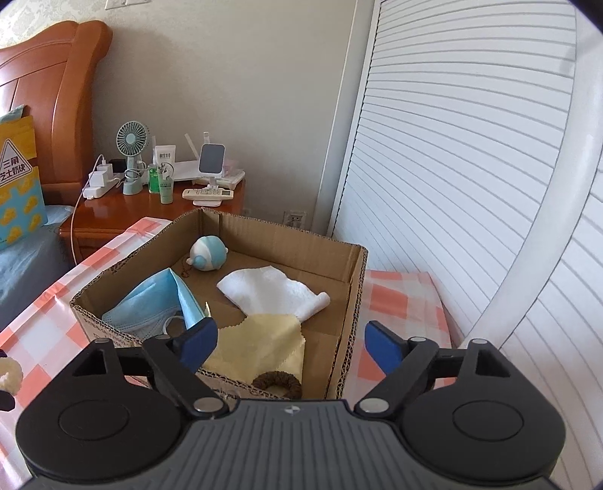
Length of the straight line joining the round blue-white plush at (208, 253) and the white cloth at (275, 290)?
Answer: About 9.5 centimeters apart.
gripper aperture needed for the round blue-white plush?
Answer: Around 4.7 centimeters across.
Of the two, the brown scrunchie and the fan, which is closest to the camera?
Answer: the brown scrunchie
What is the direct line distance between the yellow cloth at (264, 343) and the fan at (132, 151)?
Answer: Just about 67.5 centimeters.
